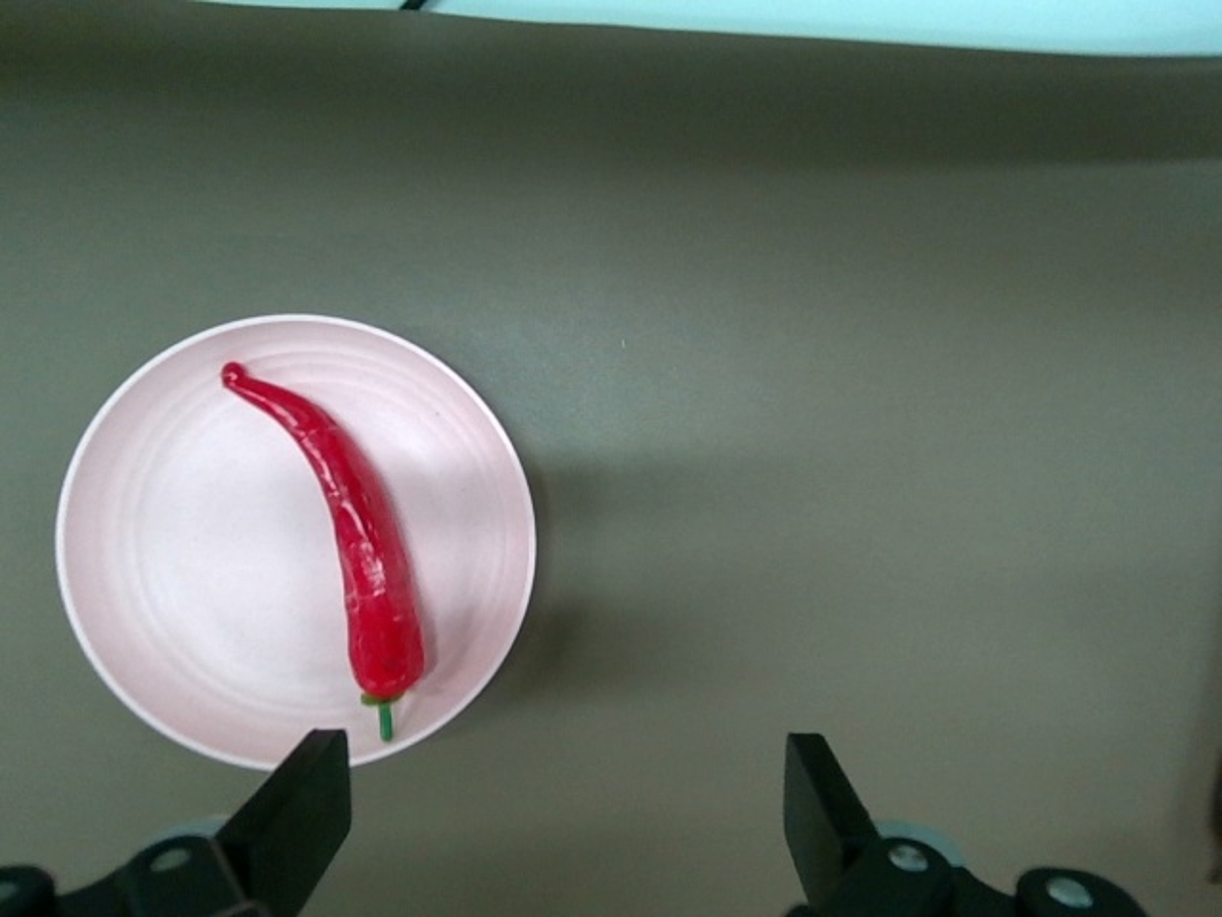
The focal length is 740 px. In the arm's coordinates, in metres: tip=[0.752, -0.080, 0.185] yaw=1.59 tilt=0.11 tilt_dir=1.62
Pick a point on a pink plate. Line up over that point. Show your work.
Pink plate: pixel (172, 591)
Going straight down, the gripper lands at: (552, 565)
Offset right in the image ≈ -0.169 m
Offset up in the image ≈ -0.003 m
Image right, in the arm's axes = (cos(yaw), sin(yaw)) = (cos(1.59), sin(1.59)) = (-0.019, 1.000)
Image up, in the arm's axes = (-sin(yaw), cos(yaw)) = (-1.000, -0.019)
Move = offset right * image right + offset up * image up = -0.169 * (-0.019, 1.000) + (-0.003) * (-1.000, -0.019) = (0.006, -0.169) m
Target = tip + move = (0.752, -0.080) + (0.006, -0.169) = (0.758, -0.249) m
Length of the move = sqrt(0.006^2 + (-0.169)^2) = 0.169 m
Lined up already (within 0.02 m)? 0.169 >= 0.02, so no
